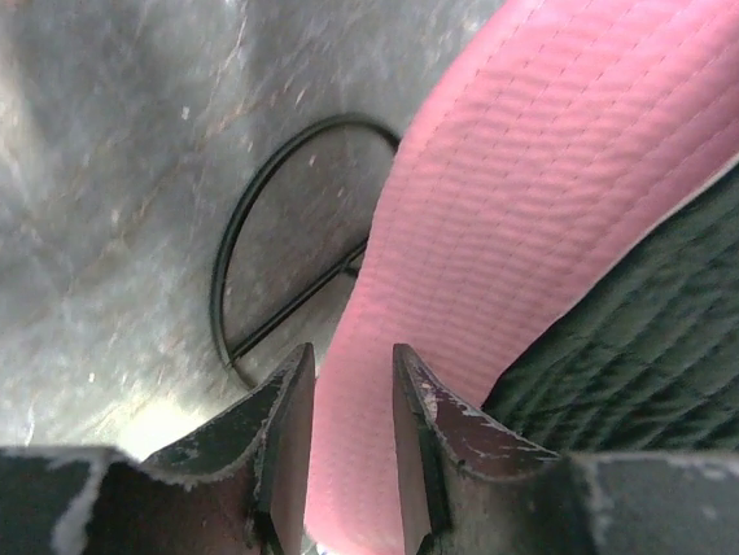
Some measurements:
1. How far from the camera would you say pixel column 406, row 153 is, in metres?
0.126 metres
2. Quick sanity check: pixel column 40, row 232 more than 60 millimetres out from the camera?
yep
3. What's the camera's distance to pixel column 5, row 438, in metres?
0.149 metres
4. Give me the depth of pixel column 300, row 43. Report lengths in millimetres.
185 millimetres
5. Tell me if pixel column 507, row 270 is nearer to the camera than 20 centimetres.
yep
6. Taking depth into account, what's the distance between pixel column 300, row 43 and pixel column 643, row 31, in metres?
0.121 metres
